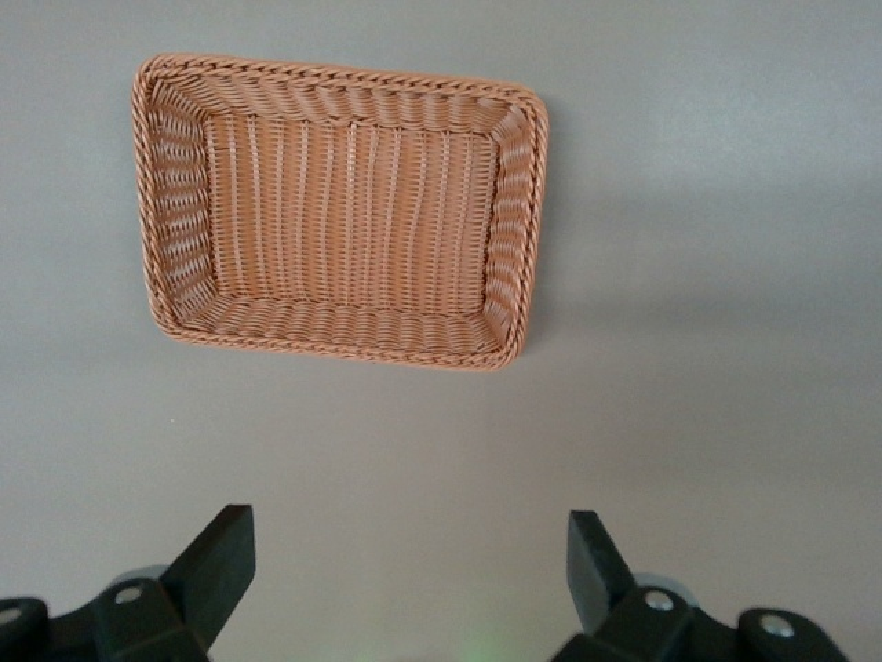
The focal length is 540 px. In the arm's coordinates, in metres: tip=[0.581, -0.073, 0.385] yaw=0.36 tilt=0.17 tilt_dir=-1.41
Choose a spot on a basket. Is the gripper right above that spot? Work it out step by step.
Basket: pixel (335, 210)
Going straight down, the gripper lands at: (446, 303)
Offset right in the picture ≈ -0.106 m
Offset up in the picture ≈ 0.093 m
Picture right, in the arm's axes = (cos(yaw), sin(yaw)) = (cos(0.36), sin(0.36)) = (0.936, 0.352)
Picture up, in the arm's axes = (-sin(yaw), cos(yaw)) = (-0.352, 0.936)
Move = offset right * picture right + offset up * picture up = -0.106 * (0.936, 0.352) + 0.093 * (-0.352, 0.936) = (-0.132, 0.050) m
Goal = tip + move = (0.581, -0.073) + (-0.132, 0.050) = (0.449, -0.023) m
Length of the move = sqrt((-0.132)^2 + 0.050^2) = 0.141 m
Lined up (within 0.02 m)? 0.141 >= 0.02, so no
